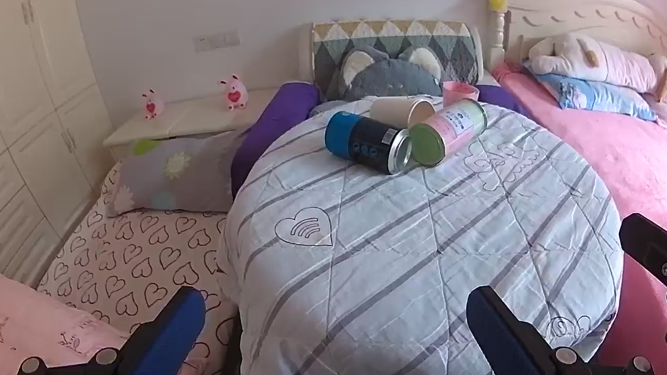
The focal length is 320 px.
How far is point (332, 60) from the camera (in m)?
1.171
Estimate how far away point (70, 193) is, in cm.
139.2
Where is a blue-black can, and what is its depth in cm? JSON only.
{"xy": [373, 143], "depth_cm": 40.8}
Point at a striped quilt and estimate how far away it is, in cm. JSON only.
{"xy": [350, 271], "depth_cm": 30.4}
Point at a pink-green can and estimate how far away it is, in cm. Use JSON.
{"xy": [453, 127], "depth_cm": 41.0}
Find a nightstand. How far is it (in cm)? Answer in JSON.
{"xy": [196, 116], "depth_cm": 137.3}
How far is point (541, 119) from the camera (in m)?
0.866
